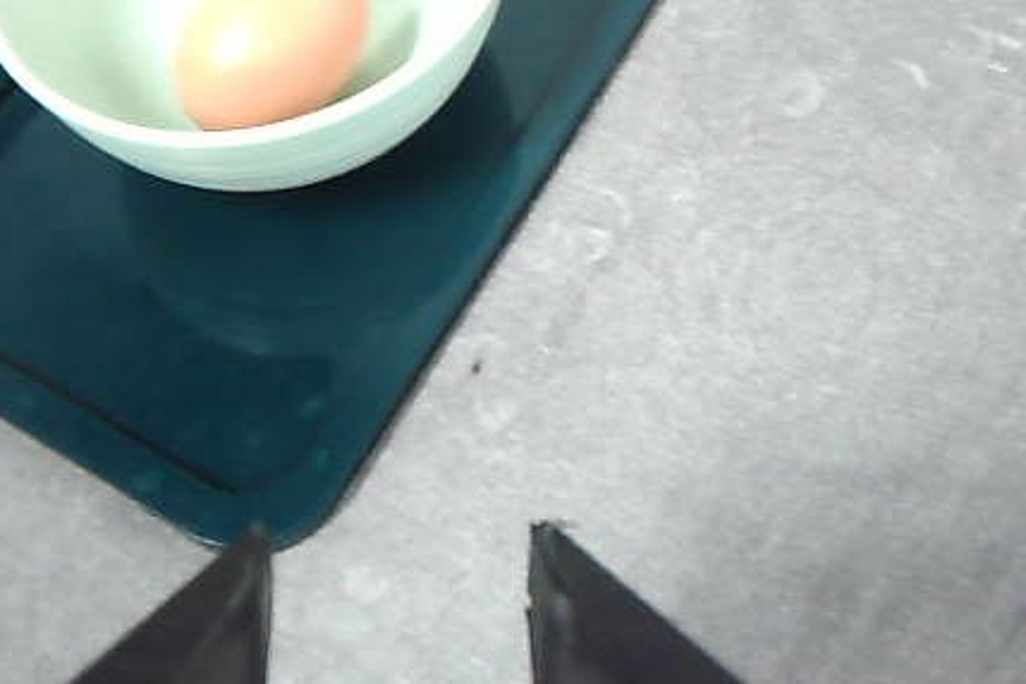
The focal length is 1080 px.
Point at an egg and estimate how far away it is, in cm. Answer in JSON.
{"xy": [271, 41], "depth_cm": 26.6}
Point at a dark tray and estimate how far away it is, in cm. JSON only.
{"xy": [218, 352], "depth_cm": 27.7}
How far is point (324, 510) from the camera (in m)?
0.253
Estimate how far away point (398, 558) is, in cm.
25.3
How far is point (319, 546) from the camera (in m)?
0.256
